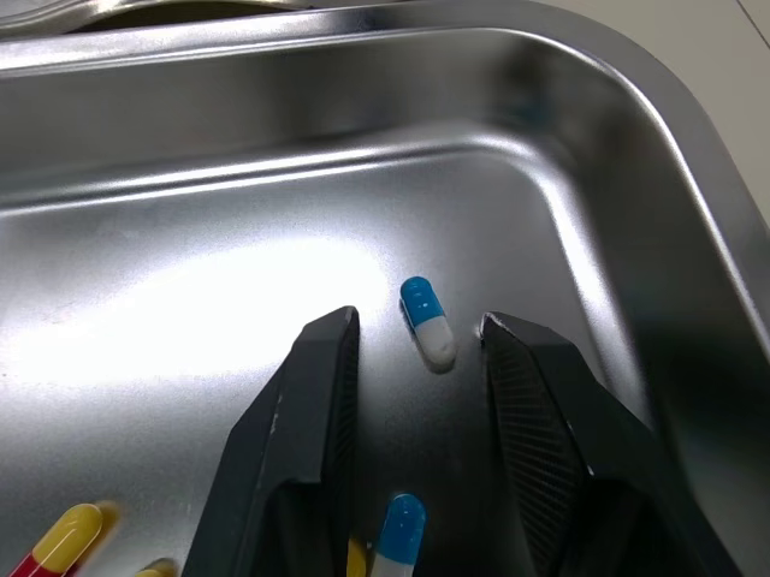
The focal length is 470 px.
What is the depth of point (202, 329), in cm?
10.3
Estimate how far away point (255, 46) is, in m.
0.10
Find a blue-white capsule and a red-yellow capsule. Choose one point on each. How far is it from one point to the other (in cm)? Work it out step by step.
Blue-white capsule: at (421, 303), depth: about 10.1 cm
Red-yellow capsule: at (70, 535), depth: about 8.4 cm
Gap across the image: about 7.7 cm
Depth gap = 10.1 - 8.4 = 1.7 cm
Straight-line distance = sqrt(gap across the image^2 + depth gap^2) = sqrt(7.7^2 + 1.7^2) = 7.9 cm
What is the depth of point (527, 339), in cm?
7.8
